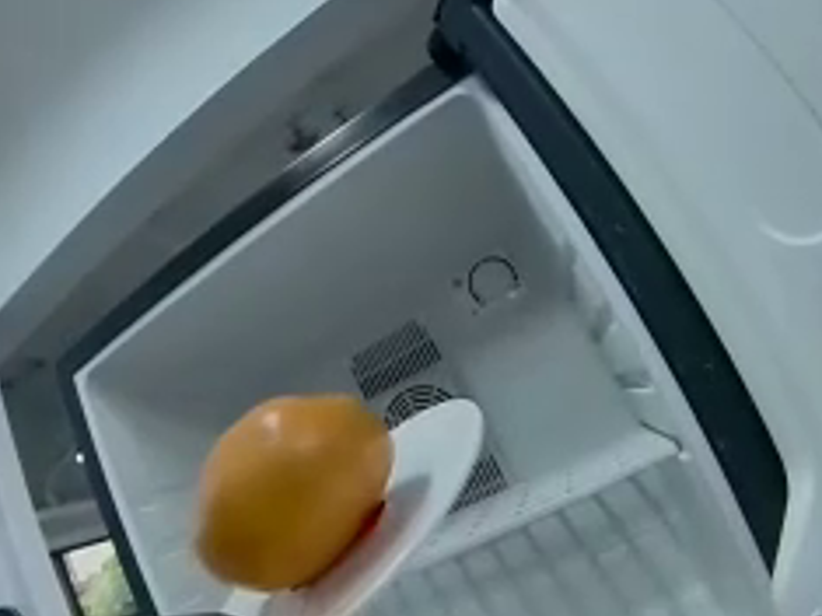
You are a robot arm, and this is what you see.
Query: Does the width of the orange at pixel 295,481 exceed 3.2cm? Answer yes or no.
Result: yes
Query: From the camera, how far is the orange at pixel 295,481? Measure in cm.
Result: 17.3
